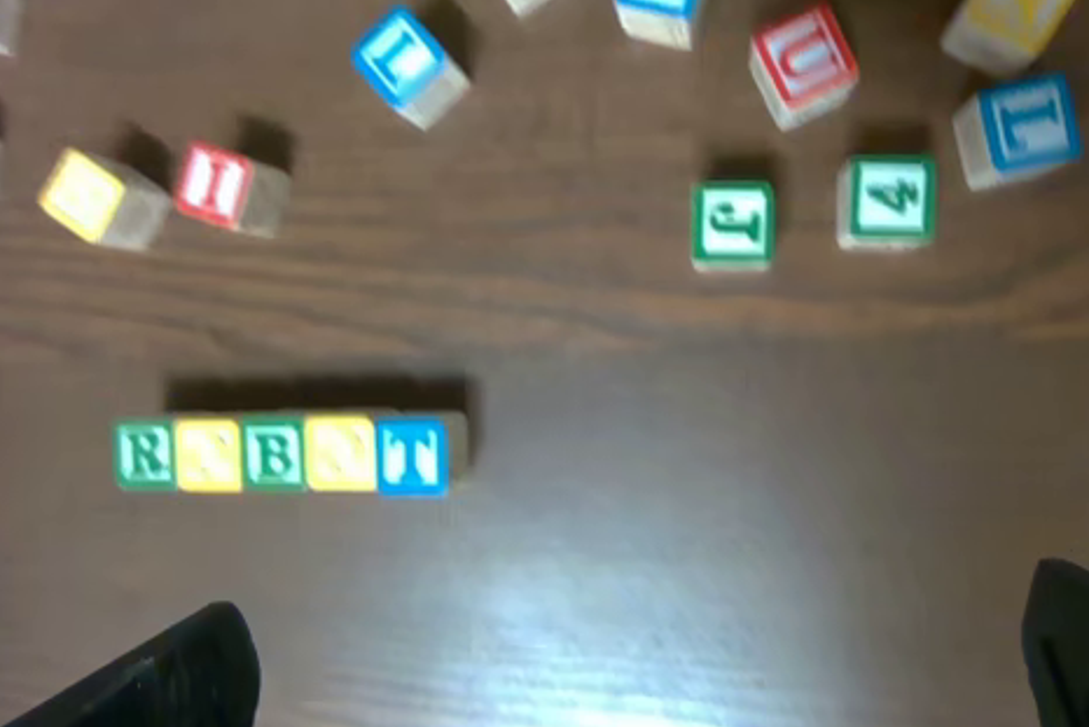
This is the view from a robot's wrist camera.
Swinging the camera right or left would put the red-edged cube located at (805, 71) closer to the centre of view. Which is it? Answer: right
If the photo were mistakenly rotated 180 degrees and then flipped top-to-bottom, which side of centre would the red-edged cube located at (805, 71) be on, left or right? Answer: left
Reading the picture upward from its lower edge, which comes last, the blue block located at (400, 57) or the blue-edged block located at (412, 433)? Answer: the blue block
Picture a shutter sliding up over the image from the bottom. Which gets covered first: the blue-edged block located at (412, 433) or the red-edged cube located at (805, 71)? Answer: the blue-edged block
